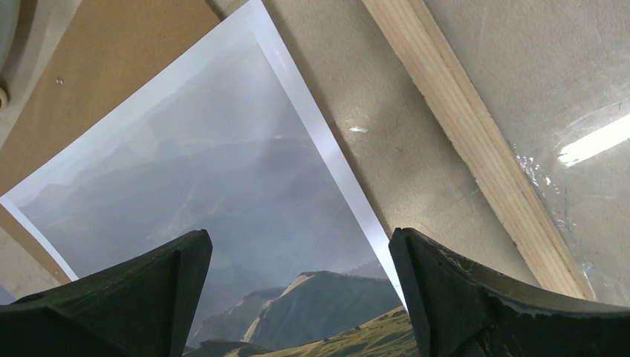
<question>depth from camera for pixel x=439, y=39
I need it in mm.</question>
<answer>Roughly 137 millimetres</answer>
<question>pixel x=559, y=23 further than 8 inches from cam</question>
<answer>Nope</answer>
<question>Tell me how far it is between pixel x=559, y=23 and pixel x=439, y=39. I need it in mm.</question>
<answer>Roughly 46 millimetres</answer>
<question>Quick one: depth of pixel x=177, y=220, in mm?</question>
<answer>Roughly 230 millimetres</answer>
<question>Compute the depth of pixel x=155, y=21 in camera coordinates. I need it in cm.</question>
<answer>Roughly 17.4 centimetres</answer>
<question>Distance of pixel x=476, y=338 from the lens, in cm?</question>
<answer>Roughly 7.8 centimetres</answer>
